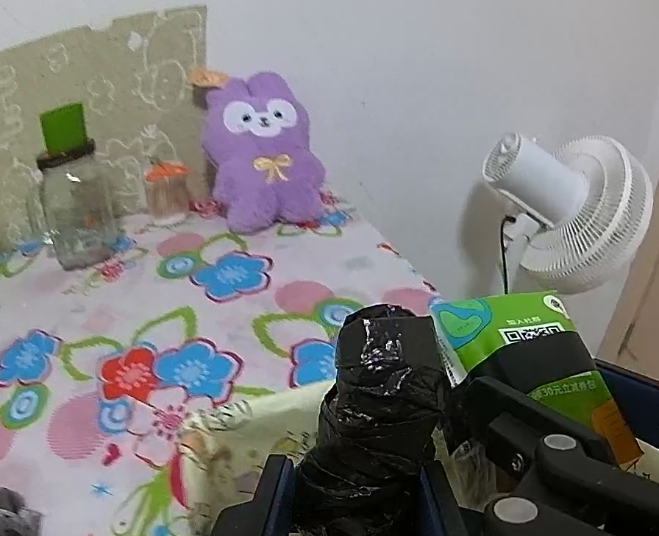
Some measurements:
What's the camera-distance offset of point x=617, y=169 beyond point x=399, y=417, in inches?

Roughly 19.3 inches.

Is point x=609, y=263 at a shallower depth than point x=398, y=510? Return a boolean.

false

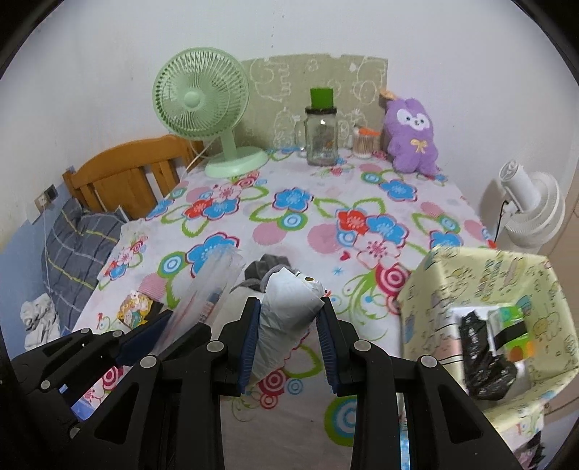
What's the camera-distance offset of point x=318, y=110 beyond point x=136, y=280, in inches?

Roughly 4.5 inches.

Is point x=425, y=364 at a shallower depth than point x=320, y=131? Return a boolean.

true

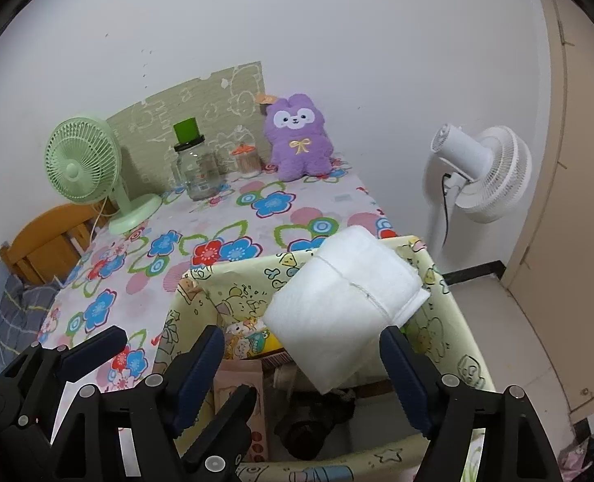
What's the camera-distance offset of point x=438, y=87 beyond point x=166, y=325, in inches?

Roughly 15.2 inches.

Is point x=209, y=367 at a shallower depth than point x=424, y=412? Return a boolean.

false

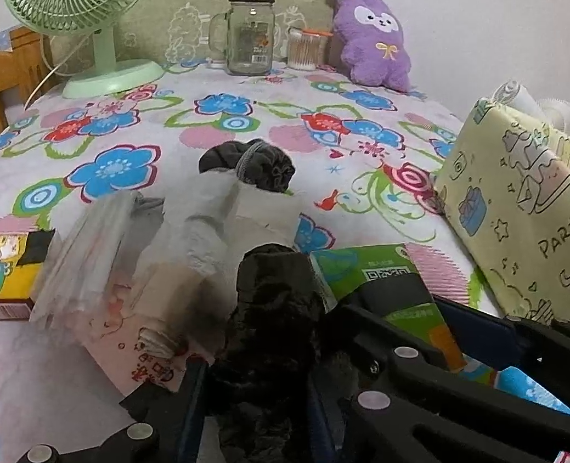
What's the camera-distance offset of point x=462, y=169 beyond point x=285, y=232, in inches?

Roughly 1.4 inches.

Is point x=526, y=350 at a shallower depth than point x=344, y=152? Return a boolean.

true

